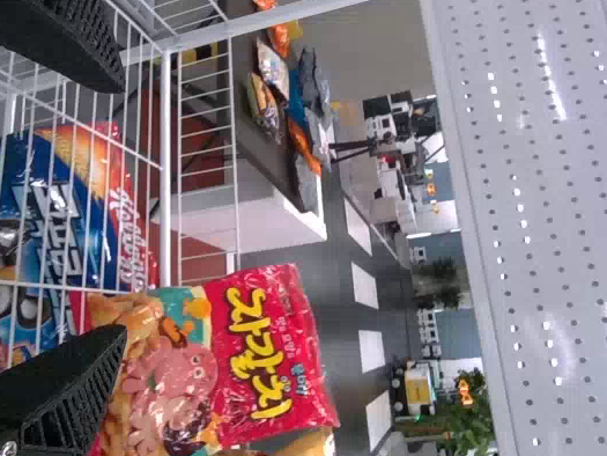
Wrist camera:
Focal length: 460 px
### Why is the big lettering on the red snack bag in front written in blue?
It's actually yellow, not blue.

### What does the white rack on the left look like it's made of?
It looks like it's made of white-coated metal wire.

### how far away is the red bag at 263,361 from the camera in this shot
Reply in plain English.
Maybe 443 mm.

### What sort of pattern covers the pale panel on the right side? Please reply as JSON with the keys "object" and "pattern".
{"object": "pale panel", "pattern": "rows of small holes"}

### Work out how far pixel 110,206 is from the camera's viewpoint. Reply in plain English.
488 mm, roughly.

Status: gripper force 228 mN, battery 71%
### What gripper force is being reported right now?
The reported gripper force is 228 mN.

